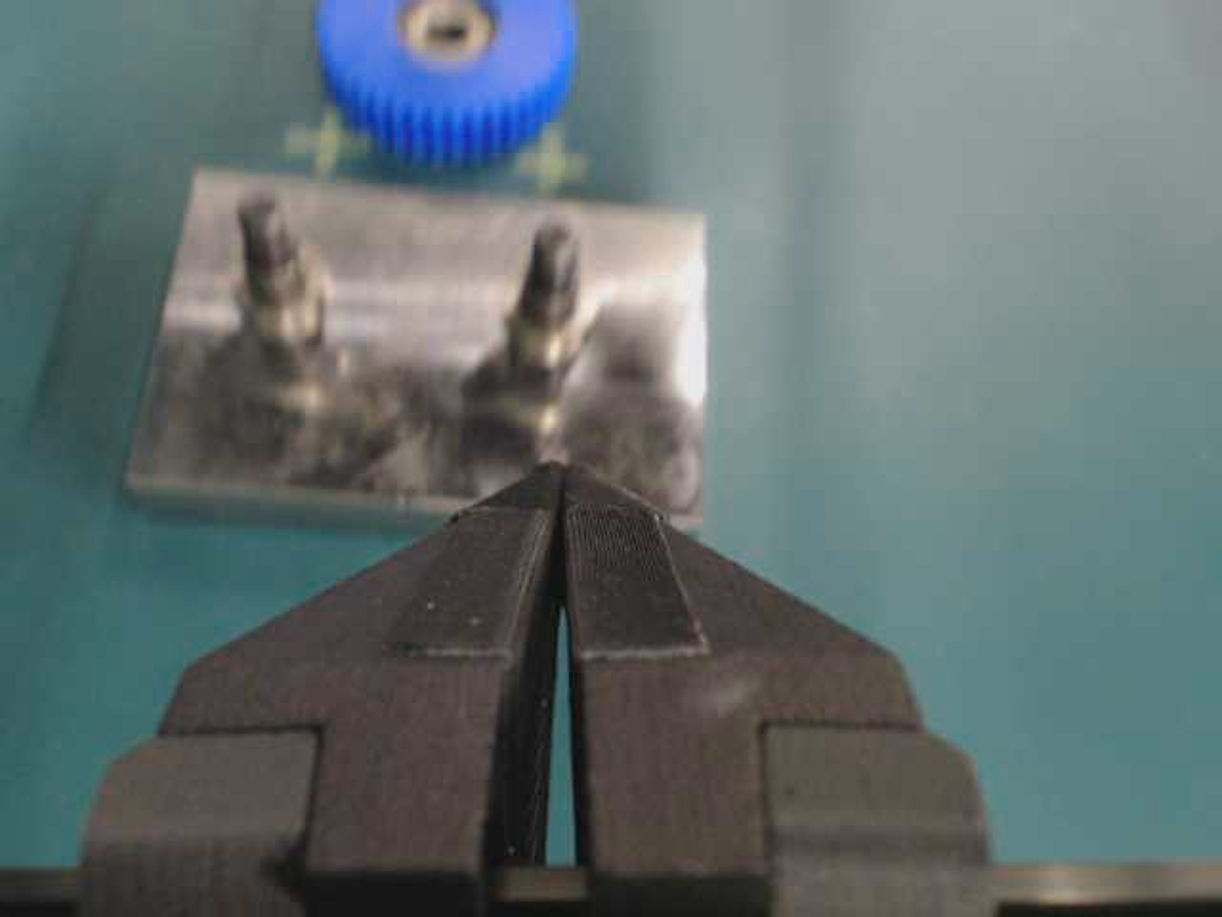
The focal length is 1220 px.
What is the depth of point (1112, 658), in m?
0.329
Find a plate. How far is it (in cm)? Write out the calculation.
Pixel: (426, 352)
Endpoints: (159, 332), (706, 364)
Span in pixels = √((706 − 159)² + (364 − 332)²) = 548 px
Actual span ≈ 14.8 cm
Distance = focal length × actual span ÷ span in pixels = 1220 × 14.8 ÷ 548 = 32.9 cm
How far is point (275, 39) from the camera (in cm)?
39.8
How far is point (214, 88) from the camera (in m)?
0.387
